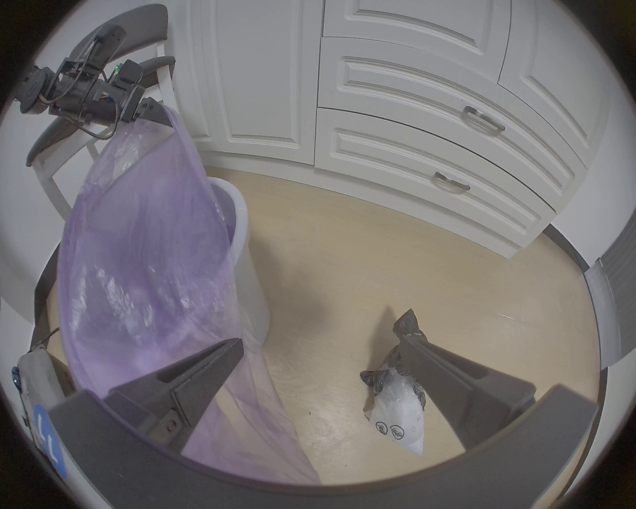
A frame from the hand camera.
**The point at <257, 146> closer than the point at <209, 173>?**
yes

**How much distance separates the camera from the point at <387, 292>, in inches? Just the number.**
14.3

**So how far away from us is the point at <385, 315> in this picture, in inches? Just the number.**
13.0

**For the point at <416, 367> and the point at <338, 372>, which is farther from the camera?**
point at <338, 372>

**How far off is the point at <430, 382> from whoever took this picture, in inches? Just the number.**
2.4

